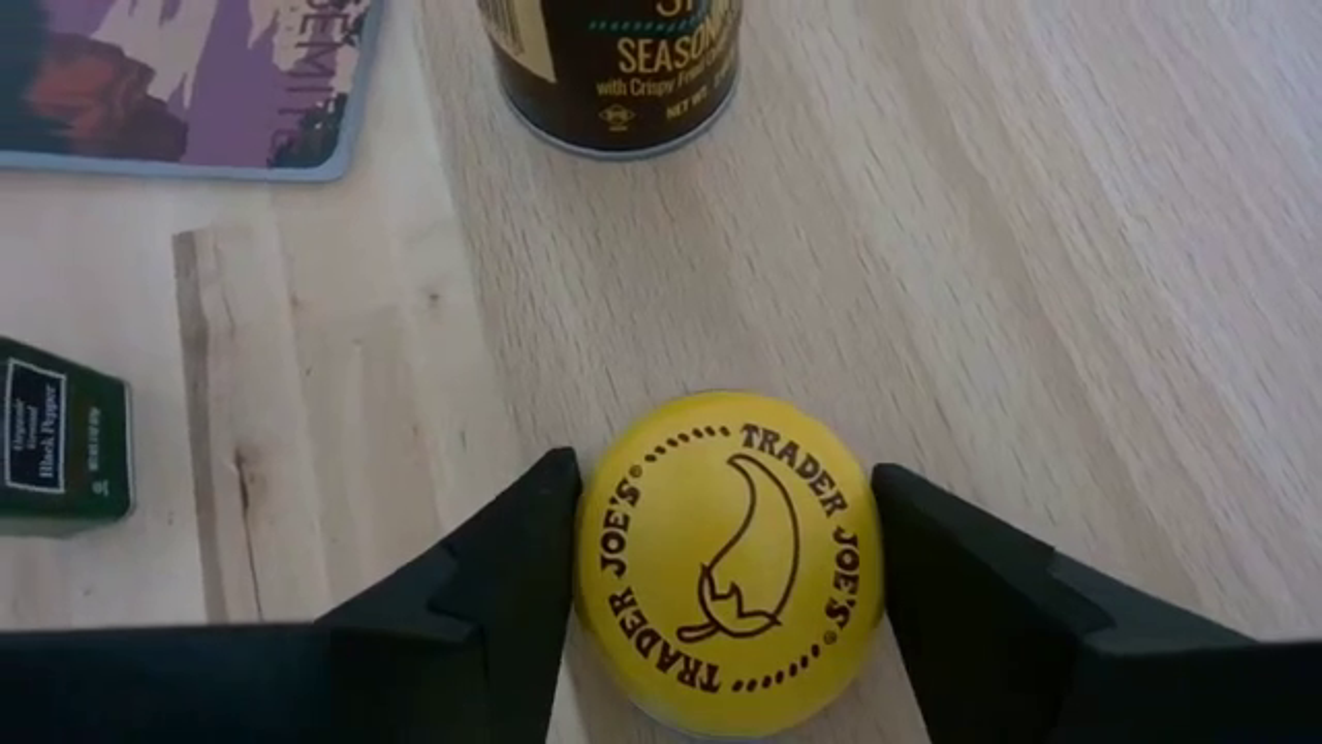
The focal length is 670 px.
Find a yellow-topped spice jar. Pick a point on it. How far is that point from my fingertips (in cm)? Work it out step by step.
Where the fingertips would meet: at (729, 491), depth ≈ 10.9 cm
Yellow-topped spice jar: at (728, 546), depth ≈ 9.5 cm
Forward = object depth − fingertip depth = 9.5 − 10.9 = -1.4 cm
Right of the fingertips ≈ -0.2 cm
Down from the fingertips ≈ 0.6 cm
Distance = √(forward² + right² + down²) = √((-1.4)² + (-0.2)² + 0.6²) = 1.5 cm
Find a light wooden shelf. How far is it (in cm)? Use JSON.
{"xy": [1075, 228], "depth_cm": 28.4}
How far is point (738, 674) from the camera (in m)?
0.091
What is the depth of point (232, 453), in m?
0.255
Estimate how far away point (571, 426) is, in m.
0.260
